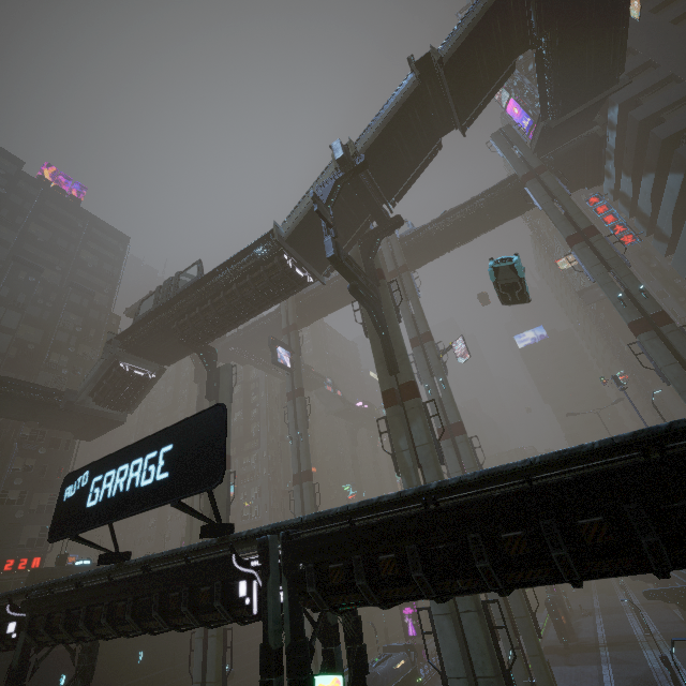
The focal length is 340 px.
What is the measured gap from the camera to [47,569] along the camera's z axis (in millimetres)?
25453

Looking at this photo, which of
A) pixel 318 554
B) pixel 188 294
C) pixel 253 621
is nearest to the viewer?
pixel 318 554

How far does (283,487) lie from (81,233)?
161 ft

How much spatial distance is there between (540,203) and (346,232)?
64.9ft

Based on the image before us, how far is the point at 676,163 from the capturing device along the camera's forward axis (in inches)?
1057

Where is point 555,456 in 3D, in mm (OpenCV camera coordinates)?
(3569, 1897, 5754)

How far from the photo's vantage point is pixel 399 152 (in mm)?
23328

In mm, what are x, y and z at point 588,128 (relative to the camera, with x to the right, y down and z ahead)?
(23510, -20540, 32781)

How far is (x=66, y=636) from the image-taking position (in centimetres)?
1230

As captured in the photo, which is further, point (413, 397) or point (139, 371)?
point (139, 371)

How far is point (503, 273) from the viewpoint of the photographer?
18703mm

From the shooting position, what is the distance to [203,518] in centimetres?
855

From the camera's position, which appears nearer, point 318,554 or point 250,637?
point 318,554

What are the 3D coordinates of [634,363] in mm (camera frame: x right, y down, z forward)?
(49713, 3571, 58594)

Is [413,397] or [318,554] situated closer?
[318,554]

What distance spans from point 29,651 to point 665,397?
75.7 metres

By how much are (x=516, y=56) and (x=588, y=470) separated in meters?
28.9

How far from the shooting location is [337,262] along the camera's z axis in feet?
61.9

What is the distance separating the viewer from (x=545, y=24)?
22250 mm

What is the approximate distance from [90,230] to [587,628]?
8557 centimetres

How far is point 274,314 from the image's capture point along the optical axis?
48.6 meters

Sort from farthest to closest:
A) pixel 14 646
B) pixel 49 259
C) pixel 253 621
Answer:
pixel 49 259 > pixel 14 646 > pixel 253 621

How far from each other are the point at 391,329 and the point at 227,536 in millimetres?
15587
